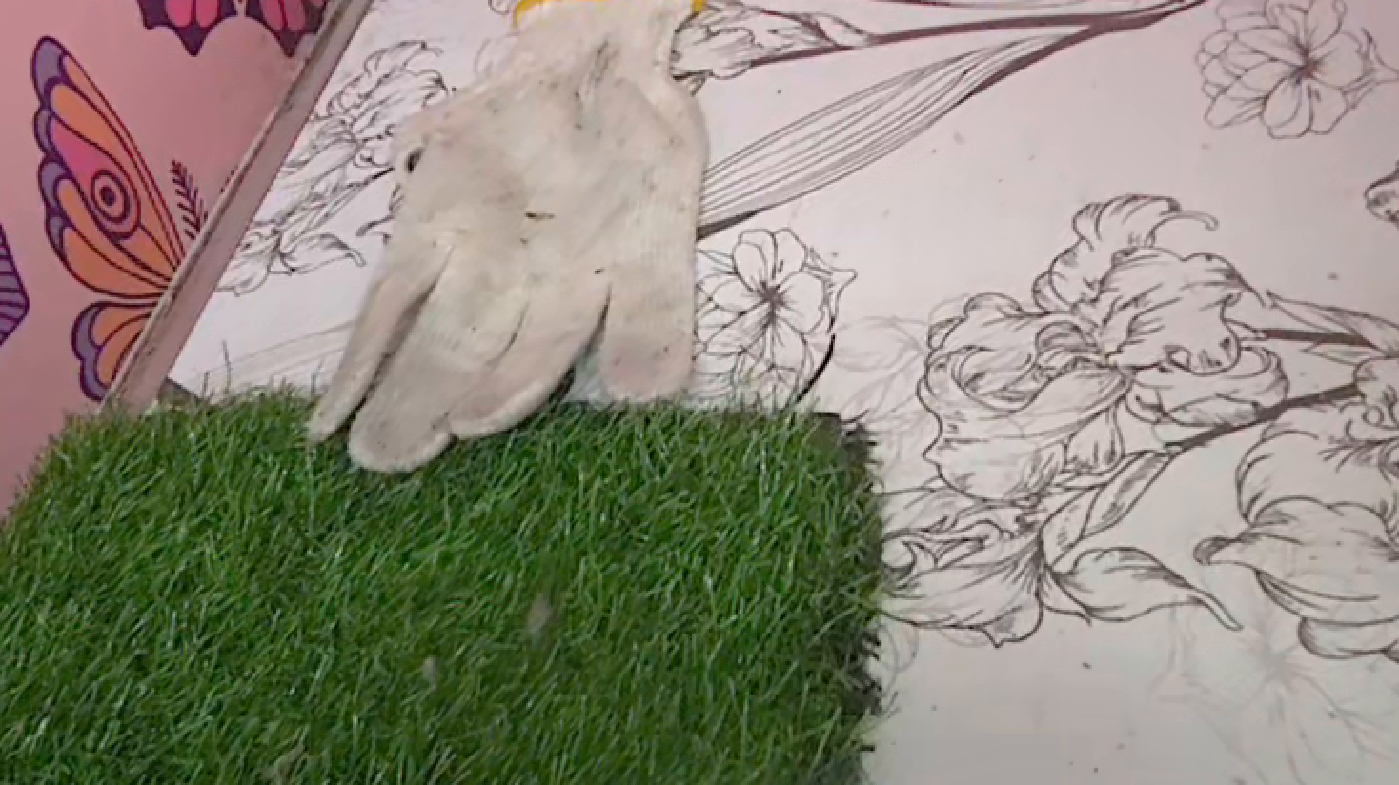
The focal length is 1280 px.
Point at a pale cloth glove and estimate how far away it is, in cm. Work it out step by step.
Pixel: (542, 231)
Edges: (394, 216), (694, 237)
Size in pixels = √((694 - 394)² + (237 - 216)²) = 301 px
Real size ≈ 10.3 cm
Distance = focal length · real size / size in pixels = 1280 · 10.3 / 301 = 43.8 cm
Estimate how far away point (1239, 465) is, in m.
0.31
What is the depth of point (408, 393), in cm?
37.7
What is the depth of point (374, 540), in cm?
35.3
